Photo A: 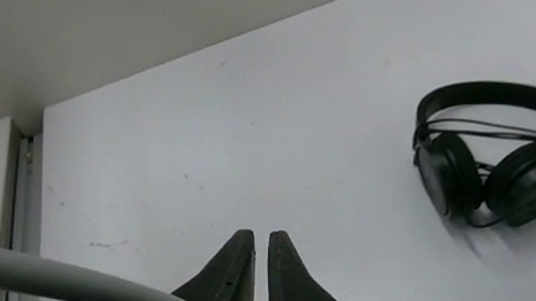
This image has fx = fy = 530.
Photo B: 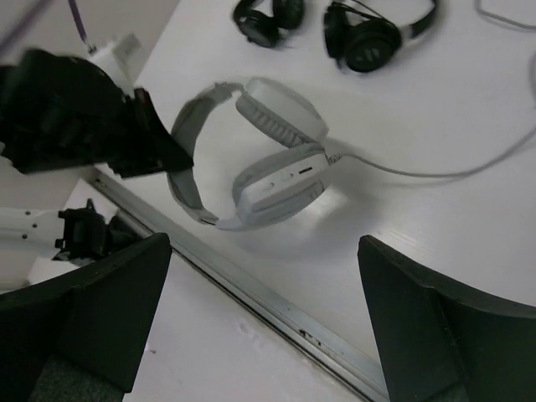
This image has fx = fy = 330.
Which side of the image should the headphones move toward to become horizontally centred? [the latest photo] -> Left
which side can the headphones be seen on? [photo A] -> Right
